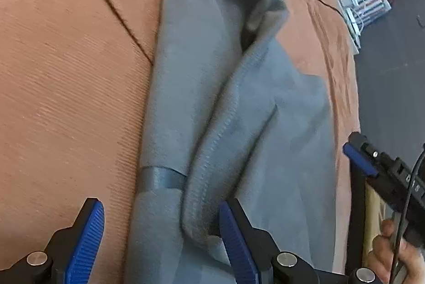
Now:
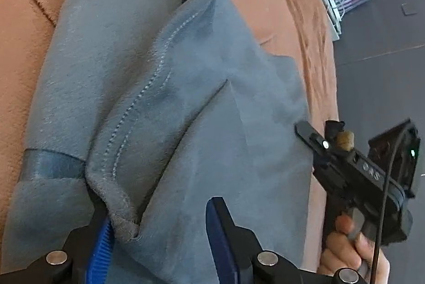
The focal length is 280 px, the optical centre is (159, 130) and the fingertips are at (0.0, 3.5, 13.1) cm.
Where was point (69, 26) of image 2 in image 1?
[165, 67]
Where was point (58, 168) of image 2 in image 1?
[169, 181]
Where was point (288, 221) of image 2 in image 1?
[321, 225]
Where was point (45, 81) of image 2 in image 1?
[152, 112]
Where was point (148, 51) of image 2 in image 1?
[227, 90]
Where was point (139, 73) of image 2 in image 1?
[222, 109]
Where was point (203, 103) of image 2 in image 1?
[261, 127]
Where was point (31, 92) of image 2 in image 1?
[140, 119]
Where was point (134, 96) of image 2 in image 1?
[220, 128]
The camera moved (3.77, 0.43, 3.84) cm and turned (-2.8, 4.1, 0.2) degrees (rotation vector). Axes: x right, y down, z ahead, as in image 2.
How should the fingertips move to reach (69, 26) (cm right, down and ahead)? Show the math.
Match in image 1: (165, 67)
Lens distortion: too large to triangulate
Depth by eye ≈ 12.6 cm
Right of the camera ≈ -4.4 cm
Down from the camera ≈ -5.1 cm
From the fingertips = (right, down, depth) − fingertips = (-4.4, -5.1, 12.6) − (0.0, 3.5, 13.1) = (-4.4, -8.6, -0.5) cm
Is that point where the fingertips would close? no
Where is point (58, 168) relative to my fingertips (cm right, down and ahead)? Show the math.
Match in image 1: (169, 181)
Lens distortion: small
With the camera's turn undone = (169, 181) rotated by (2.8, -4.1, -0.2) degrees = (149, 167)
Disparity in x = 149 − 58 = 91 px
Pixels from centre = 149 − 159 = -10 px
Depth = (focal length × move right − pixels from centre × move ahead) / disparity = (280 × 3.77 − (-10) × 3.84) / 91 = (1055.6 − (-38.4)) / 91 = 1094 / 91 = 12.0 cm
Right of the camera ≈ -4.6 cm
Down from the camera ≈ 1.7 cm
From the fingertips = (right, down, depth) − fingertips = (-4.6, 1.7, 12.0) − (0.0, 3.5, 13.1) = (-4.6, -1.8, -1.1) cm
Is that point where the fingertips would close? no
